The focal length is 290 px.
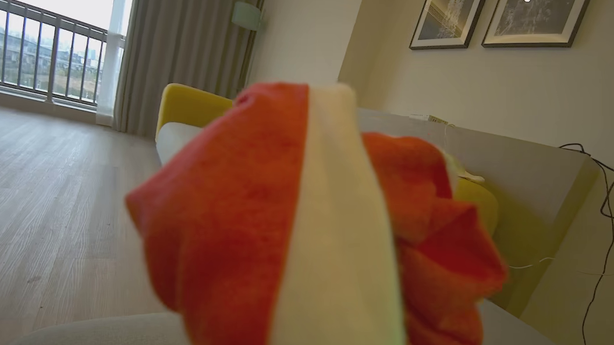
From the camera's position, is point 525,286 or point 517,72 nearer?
point 525,286

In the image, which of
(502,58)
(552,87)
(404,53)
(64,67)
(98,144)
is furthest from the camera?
(64,67)

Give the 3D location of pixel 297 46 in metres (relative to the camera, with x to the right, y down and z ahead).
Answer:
(-0.083, -1.098, 2.522)

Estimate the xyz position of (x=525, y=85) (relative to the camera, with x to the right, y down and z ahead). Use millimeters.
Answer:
(1000, -398, 1276)

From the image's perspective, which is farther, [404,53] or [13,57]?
[13,57]

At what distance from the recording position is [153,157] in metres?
2.365

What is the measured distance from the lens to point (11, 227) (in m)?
1.044

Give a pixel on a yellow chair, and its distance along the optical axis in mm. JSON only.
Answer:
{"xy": [188, 107], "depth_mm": 2474}

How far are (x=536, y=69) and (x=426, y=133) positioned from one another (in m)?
0.579

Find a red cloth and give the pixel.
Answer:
(234,229)

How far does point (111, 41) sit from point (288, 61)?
1.759 metres

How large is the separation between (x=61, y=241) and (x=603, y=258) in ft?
6.353

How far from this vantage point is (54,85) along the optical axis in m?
2.709

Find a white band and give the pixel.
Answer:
(316, 240)

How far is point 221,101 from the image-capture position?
99.26 inches

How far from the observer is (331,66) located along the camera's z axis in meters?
2.079

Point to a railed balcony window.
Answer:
[31, 32]

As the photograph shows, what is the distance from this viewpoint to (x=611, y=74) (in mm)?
1026

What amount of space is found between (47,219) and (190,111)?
150.5cm

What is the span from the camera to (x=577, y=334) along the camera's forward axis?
0.955m

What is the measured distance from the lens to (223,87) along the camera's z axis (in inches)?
130.16
